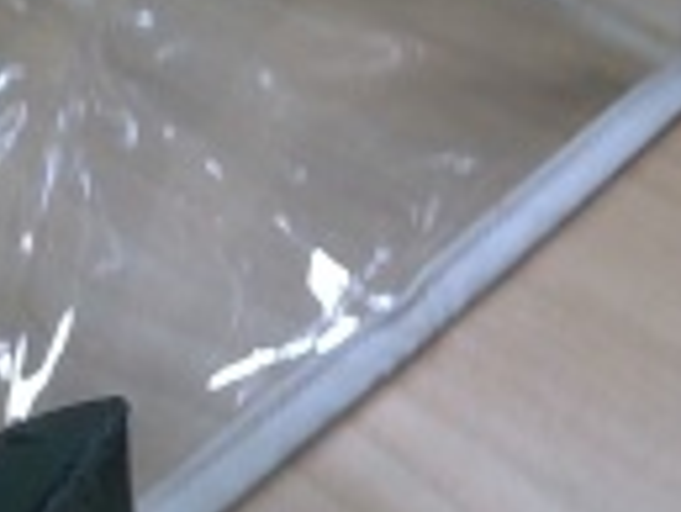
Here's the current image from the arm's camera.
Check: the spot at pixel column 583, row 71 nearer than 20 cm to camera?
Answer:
no
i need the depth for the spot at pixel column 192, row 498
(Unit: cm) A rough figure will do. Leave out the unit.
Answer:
20
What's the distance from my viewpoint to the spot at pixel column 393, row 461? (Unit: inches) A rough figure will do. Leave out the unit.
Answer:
8
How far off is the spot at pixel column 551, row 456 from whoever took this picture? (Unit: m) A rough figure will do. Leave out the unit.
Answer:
0.20
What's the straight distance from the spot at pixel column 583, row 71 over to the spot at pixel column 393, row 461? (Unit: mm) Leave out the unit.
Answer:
113
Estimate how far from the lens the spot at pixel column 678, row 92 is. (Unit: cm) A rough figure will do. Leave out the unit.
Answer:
26
